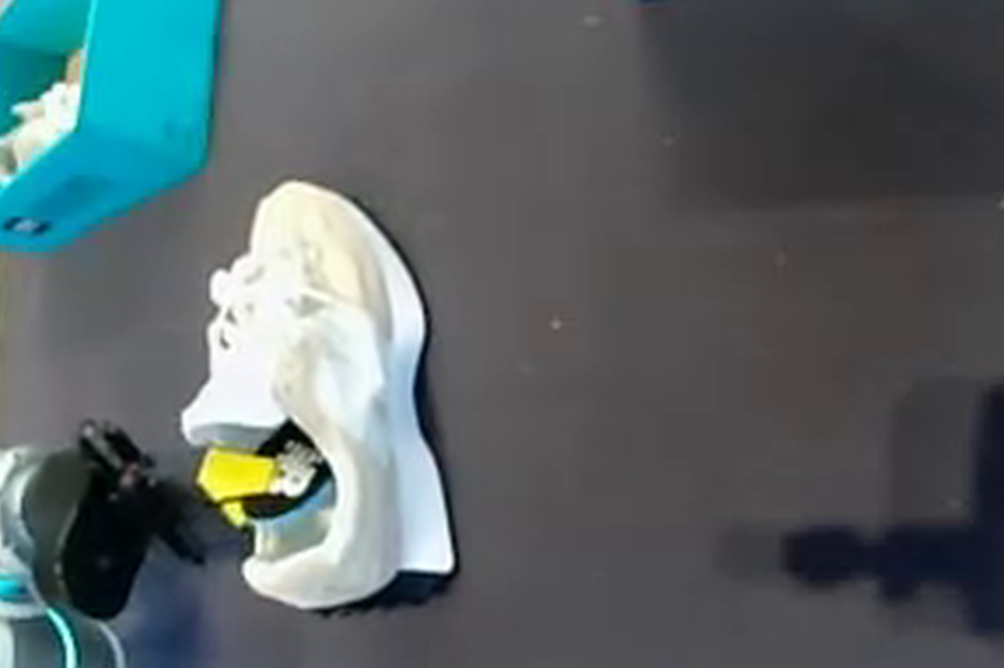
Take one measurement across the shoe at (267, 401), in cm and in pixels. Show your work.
Real size ≈ 13.7 cm
Endpoints: (188, 411), (413, 384)
Size in pixels = √((413 - 188)² + (411 - 384)²) = 227 px
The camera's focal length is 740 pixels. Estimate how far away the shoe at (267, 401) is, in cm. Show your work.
Depth = focal length · real size / size in pixels = 740 · 13.7 / 227 = 44.7 cm
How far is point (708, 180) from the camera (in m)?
0.352
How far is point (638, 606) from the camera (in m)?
0.376
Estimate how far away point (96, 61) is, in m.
0.526
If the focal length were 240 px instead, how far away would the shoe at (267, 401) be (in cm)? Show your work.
Depth = focal length · real size / size in pixels = 240 · 13.7 / 227 = 14.5 cm
